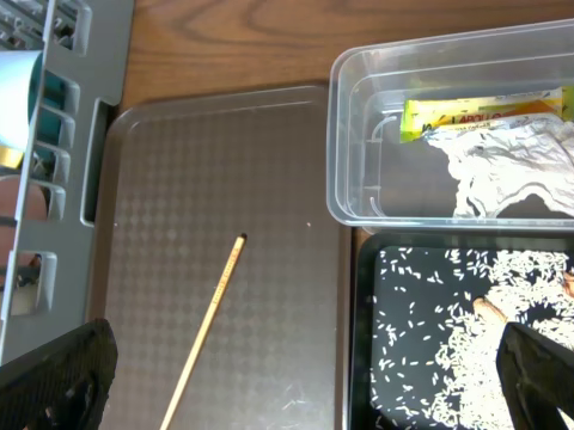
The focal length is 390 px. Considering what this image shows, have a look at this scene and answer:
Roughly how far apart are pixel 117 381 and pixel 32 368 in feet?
1.333

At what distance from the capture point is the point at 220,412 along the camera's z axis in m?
0.382

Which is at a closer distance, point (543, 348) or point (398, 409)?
point (543, 348)

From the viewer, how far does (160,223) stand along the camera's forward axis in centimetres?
43.9

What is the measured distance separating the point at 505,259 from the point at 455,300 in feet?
0.175

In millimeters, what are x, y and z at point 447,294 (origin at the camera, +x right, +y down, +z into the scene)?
(138, 68, 328)

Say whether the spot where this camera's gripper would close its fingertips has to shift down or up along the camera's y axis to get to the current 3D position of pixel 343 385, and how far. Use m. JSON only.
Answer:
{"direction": "down", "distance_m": 0.116}

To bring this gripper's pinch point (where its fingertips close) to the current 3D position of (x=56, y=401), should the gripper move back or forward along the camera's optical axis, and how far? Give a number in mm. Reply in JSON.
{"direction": "back", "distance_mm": 18}

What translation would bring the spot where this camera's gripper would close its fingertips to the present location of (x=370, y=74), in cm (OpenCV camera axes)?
(6.2, -14.5, 20.7)

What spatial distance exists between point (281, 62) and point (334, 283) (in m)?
0.240

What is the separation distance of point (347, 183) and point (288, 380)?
0.659 feet

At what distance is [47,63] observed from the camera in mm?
402

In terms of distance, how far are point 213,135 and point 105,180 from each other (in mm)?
145

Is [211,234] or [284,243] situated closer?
[284,243]

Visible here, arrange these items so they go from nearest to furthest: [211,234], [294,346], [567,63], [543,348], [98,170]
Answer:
[543,348]
[567,63]
[294,346]
[211,234]
[98,170]

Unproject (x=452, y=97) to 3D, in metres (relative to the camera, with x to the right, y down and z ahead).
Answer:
(0.142, -0.101, 0.326)

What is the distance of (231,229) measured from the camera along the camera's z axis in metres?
0.408

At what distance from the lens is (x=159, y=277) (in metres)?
0.429

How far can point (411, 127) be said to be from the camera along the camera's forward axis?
33.4cm

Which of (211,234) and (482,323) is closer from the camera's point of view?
(482,323)

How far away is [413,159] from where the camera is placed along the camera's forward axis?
35.0cm

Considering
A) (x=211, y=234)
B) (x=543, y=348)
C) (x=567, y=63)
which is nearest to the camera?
(x=543, y=348)

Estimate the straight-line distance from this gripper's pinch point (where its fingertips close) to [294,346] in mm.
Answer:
285

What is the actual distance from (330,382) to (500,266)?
178 mm

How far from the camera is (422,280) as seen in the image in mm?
336

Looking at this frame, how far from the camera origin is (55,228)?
0.412 meters

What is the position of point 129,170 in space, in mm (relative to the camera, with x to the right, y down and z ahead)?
(-185, -53, 463)
